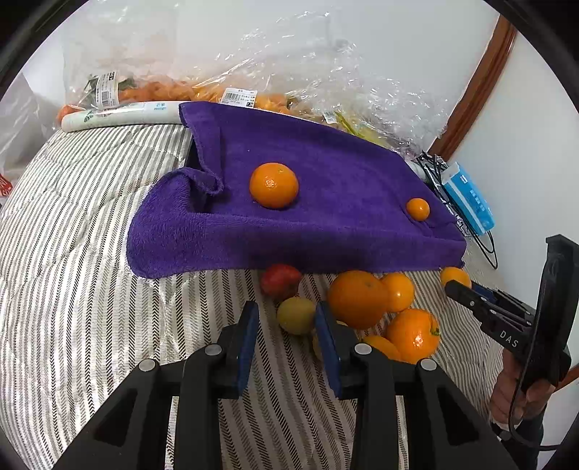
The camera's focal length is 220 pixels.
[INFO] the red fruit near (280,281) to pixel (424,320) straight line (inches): 4.2
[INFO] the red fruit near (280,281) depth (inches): 5.3
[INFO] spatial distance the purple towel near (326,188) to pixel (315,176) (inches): 0.8
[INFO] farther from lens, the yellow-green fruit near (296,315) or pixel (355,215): pixel (355,215)
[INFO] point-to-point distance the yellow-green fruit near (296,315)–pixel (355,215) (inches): 5.7
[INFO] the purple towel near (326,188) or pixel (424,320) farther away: purple towel near (326,188)
